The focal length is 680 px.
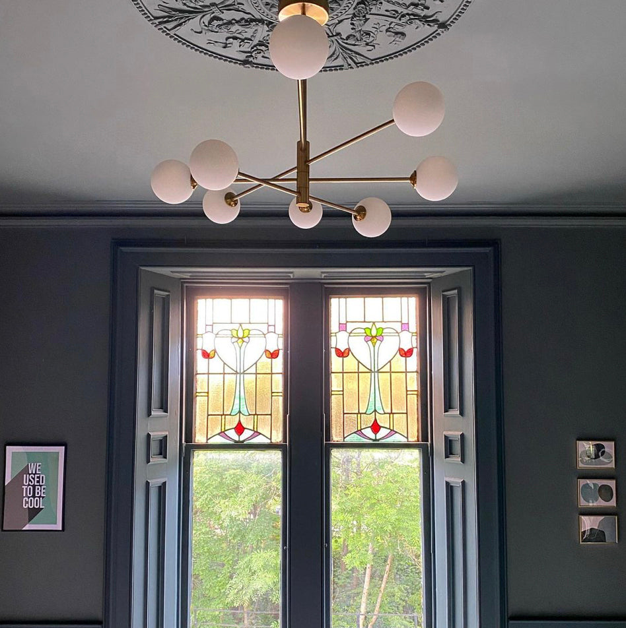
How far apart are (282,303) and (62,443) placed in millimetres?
1497

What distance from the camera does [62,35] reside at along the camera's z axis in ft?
6.55

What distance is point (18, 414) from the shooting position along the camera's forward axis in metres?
3.65

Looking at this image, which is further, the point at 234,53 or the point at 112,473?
the point at 112,473

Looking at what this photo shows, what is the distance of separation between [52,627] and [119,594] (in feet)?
1.18

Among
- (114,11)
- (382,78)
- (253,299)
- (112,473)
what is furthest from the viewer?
(253,299)

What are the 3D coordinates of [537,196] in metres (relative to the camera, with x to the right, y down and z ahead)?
(1.19, -0.62, 3.61)

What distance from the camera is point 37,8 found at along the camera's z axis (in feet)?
6.10

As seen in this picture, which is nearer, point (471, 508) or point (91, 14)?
point (91, 14)

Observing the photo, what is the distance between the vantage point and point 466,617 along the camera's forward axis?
370 centimetres

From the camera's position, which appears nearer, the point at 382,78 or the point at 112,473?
the point at 382,78

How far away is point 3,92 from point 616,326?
316cm

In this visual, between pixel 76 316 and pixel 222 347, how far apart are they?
2.95 feet

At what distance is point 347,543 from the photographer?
4086 millimetres

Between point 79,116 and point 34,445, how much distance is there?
1.88 metres

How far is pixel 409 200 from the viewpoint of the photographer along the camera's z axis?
12.2 ft

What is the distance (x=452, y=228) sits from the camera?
12.5 ft

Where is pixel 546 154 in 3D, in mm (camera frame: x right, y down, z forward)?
(1026, -701, 3006)

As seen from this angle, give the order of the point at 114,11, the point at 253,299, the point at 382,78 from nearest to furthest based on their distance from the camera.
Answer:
the point at 114,11, the point at 382,78, the point at 253,299

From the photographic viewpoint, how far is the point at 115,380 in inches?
144

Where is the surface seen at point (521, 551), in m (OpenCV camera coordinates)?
(1.10, 1.25, 3.60)

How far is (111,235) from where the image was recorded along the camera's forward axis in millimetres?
3793

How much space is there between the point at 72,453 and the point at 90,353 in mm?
535
